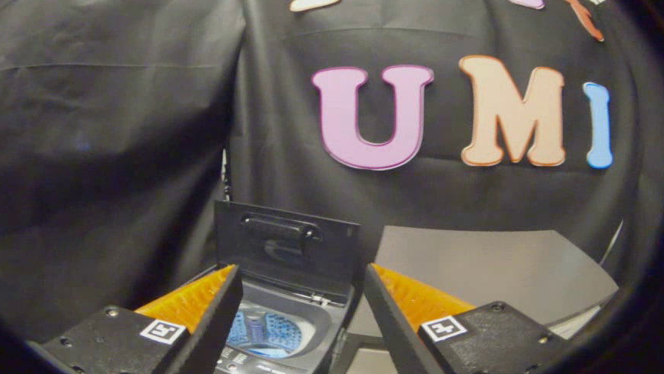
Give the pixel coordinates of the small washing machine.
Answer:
[272, 373]

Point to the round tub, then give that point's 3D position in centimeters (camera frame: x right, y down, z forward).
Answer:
(266,331), at (-13.1, 36.0, 44.6)

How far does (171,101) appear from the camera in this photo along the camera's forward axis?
46.9 centimetres

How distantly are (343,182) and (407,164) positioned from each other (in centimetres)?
17.2

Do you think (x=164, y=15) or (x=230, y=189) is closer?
(x=164, y=15)

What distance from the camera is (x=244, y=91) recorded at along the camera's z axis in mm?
625

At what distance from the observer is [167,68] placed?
0.436 meters

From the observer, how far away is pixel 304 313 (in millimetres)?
484

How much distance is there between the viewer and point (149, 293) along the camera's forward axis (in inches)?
18.35

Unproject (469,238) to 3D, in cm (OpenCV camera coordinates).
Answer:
(23.2, 10.4, 37.3)

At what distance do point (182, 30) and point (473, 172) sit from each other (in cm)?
83.9

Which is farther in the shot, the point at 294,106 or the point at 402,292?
the point at 294,106

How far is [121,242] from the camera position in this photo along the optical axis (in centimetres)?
41.2

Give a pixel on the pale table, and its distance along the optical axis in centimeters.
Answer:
(503, 274), 26.7 centimeters

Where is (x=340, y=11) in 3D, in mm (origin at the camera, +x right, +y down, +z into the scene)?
(35, -532, 518)

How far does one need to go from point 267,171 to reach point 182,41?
18.94 inches

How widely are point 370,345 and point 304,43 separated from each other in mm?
732

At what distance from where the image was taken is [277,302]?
501 millimetres

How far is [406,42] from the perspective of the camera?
496 millimetres

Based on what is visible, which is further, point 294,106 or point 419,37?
point 294,106
